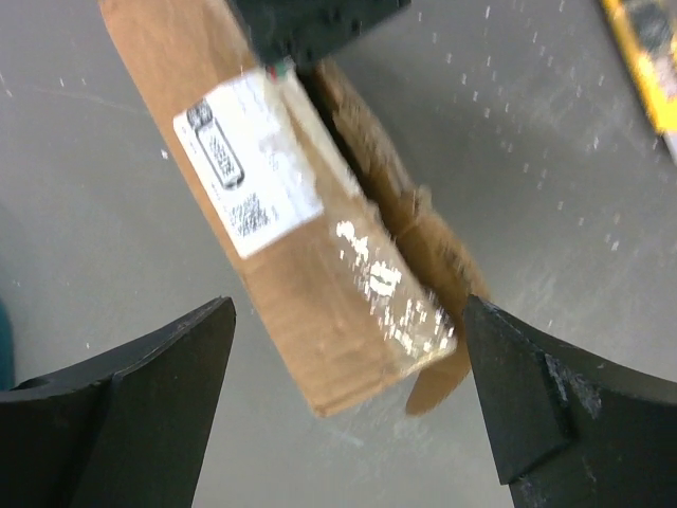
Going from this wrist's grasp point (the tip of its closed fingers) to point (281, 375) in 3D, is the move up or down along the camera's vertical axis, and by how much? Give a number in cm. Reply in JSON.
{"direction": "down", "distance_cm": 6.5}

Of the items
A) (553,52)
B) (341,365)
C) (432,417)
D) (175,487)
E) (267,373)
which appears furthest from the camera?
(267,373)

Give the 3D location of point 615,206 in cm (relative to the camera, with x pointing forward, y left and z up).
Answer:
(22.4, -14.8, 2.6)

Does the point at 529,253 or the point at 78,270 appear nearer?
the point at 529,253

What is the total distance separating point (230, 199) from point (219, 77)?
2.14 inches

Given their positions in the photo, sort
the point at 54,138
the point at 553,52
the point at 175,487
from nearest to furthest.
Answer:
the point at 175,487 → the point at 553,52 → the point at 54,138

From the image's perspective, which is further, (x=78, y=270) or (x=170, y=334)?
(x=78, y=270)

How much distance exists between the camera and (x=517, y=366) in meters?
0.099

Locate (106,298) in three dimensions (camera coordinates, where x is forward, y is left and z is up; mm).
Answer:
(322, 186, -35)

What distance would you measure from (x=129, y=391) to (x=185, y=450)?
0.036m

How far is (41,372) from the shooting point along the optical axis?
0.347m

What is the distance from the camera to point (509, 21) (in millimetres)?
229

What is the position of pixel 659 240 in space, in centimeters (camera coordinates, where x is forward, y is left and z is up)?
(22.0, -17.0, 0.7)

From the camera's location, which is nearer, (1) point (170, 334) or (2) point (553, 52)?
(1) point (170, 334)

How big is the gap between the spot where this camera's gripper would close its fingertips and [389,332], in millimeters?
42

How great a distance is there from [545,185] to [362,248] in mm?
124

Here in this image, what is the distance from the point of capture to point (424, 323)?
0.181 m

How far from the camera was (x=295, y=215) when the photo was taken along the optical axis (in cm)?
18.0

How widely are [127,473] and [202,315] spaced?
0.049m

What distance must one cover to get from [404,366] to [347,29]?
0.139m

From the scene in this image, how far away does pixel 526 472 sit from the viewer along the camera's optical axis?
0.094 m

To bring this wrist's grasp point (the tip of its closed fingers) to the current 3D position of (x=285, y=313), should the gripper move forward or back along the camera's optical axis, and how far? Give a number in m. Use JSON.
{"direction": "forward", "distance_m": 0.042}

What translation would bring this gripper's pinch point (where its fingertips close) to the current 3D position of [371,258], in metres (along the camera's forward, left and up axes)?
(0.030, -0.011, 0.017)

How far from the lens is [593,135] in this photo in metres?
0.223

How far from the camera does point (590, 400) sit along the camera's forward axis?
0.069 m

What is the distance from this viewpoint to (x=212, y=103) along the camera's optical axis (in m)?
0.185

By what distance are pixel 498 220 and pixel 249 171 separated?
0.477ft
